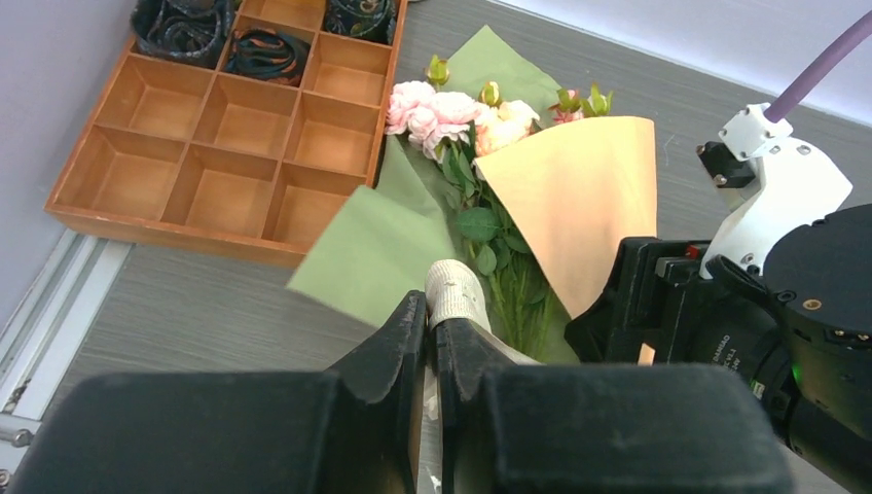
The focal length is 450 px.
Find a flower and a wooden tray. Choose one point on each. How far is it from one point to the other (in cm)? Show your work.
Flower: at (415, 92), depth ≈ 46.0 cm
Wooden tray: at (219, 164), depth ≈ 43.5 cm
Difference across the image ≈ 20.8 cm
Depth difference = 46.0 - 43.5 = 2.5 cm
Straight-line distance = sqrt(difference across the image^2 + depth difference^2) = sqrt(20.8^2 + 2.5^2) = 20.9 cm
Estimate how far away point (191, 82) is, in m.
0.450
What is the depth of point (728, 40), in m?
0.621
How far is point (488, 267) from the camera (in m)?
0.410
